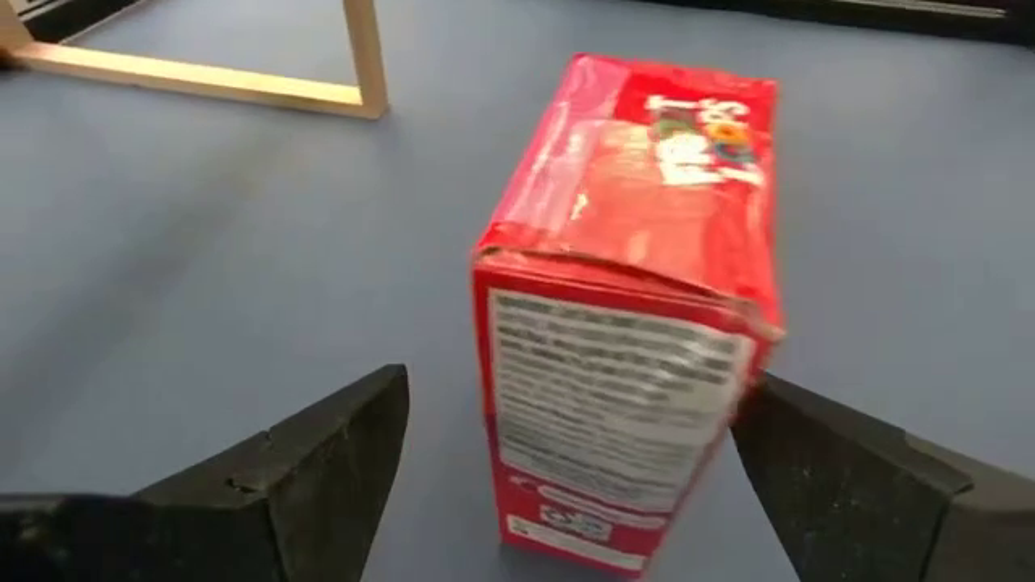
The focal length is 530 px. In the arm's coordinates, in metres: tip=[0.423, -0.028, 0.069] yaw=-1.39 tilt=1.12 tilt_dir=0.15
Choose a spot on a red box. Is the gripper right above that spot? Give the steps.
Red box: at (631, 317)
Going straight down, the gripper lands at: (570, 387)
Gap right in the image ~ 0.001 m
Gap up in the image ~ -0.018 m (measured parallel to the ground, though from here the point appears above the landing spot)
Image right, in the arm's axes = (cos(yaw), sin(yaw)) = (cos(-1.39), sin(-1.39)) = (0.180, -0.984)
Image up, in the arm's axes = (-sin(yaw), cos(yaw)) = (0.984, 0.180)
Move = gap right * image right + gap up * image up = 0.001 * (0.180, -0.984) + (-0.018) * (0.984, 0.180) = (-0.018, -0.004) m
Goal = tip + move = (0.423, -0.028) + (-0.018, -0.004) = (0.405, -0.032) m
Distance to move = sqrt((-0.018)**2 + (-0.004)**2) = 0.018 m
Lined up (within 0.02 m)? 0.018 < 0.02, so yes
